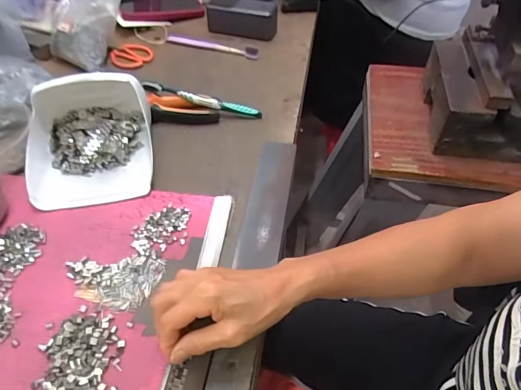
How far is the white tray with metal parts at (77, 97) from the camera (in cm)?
50.6
